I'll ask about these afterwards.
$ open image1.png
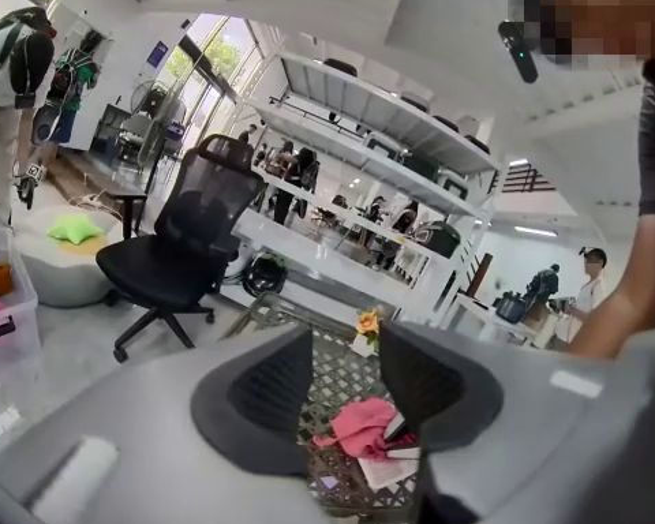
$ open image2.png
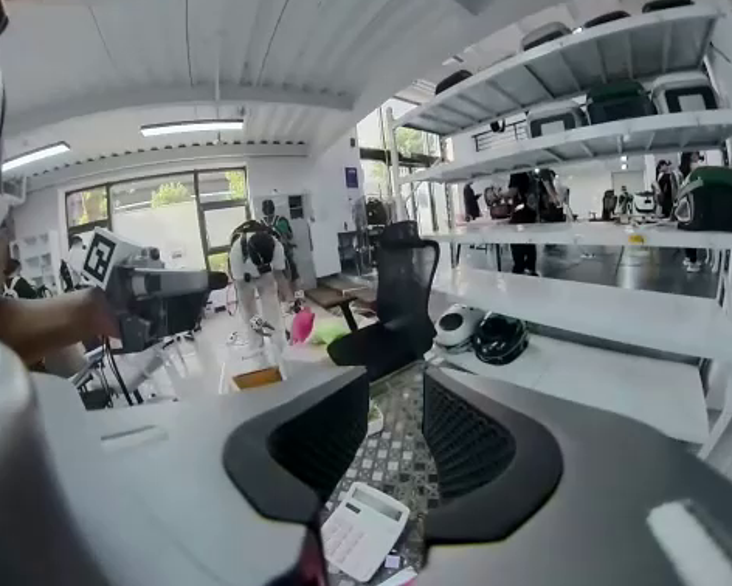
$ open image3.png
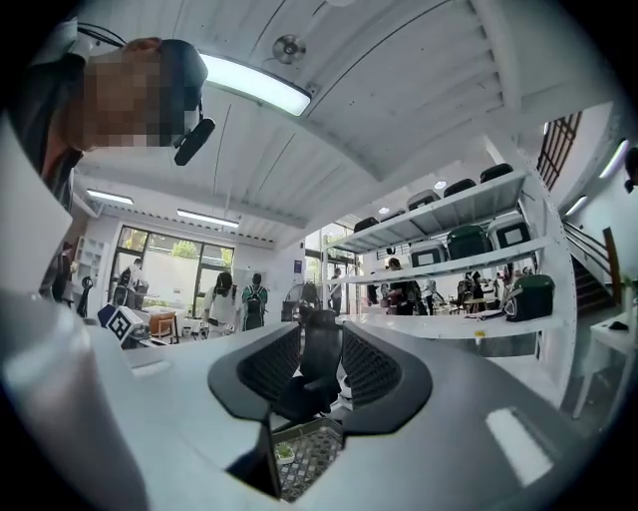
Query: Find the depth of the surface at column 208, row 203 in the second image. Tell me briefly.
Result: 12.4 ft, roughly.
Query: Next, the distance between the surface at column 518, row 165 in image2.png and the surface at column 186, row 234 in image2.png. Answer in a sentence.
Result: My estimate is 16.5 ft.
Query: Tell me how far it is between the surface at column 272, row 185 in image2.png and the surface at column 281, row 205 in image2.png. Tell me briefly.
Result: approx 1.6 ft
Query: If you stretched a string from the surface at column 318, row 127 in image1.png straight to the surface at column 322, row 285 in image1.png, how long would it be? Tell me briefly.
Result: Roughly 4.7 ft.
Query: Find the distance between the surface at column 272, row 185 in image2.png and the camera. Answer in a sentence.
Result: Its depth is about 12.7 ft.
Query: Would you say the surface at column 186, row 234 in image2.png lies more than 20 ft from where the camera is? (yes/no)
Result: No
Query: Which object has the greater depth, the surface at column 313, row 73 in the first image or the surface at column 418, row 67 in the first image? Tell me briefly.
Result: the surface at column 418, row 67 in the first image
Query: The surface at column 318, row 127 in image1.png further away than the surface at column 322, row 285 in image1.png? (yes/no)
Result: No
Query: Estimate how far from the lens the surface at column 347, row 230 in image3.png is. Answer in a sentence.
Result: It's about 26.0 ft away.
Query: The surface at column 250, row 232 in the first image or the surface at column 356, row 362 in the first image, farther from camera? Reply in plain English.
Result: Probably the surface at column 250, row 232 in the first image.
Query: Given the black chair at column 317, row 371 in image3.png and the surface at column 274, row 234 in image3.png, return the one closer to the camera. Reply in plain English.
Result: Should be the black chair at column 317, row 371 in image3.png.
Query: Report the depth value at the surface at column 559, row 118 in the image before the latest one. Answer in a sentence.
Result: It's 2.3 ft away.
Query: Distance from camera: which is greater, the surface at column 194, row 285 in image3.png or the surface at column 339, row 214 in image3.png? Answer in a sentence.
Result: The surface at column 194, row 285 in image3.png lies farther out.
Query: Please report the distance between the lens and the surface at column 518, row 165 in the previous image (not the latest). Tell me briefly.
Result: Close to 3.9 ft.
